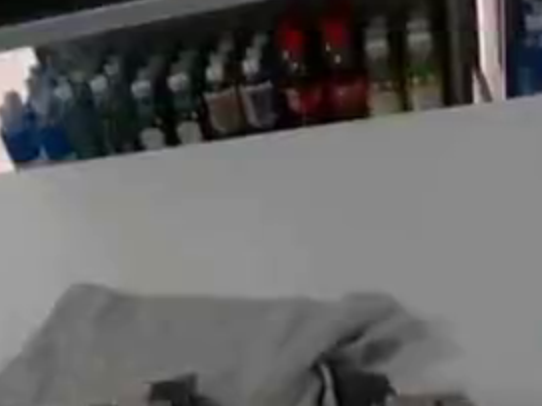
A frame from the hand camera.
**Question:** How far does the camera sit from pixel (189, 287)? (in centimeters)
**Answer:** Approximately 29.8 cm

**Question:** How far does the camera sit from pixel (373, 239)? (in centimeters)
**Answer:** Approximately 29.9 cm

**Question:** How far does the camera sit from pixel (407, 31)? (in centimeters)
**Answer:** Approximately 117.2 cm

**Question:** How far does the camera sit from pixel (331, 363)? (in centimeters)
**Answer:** Approximately 23.8 cm

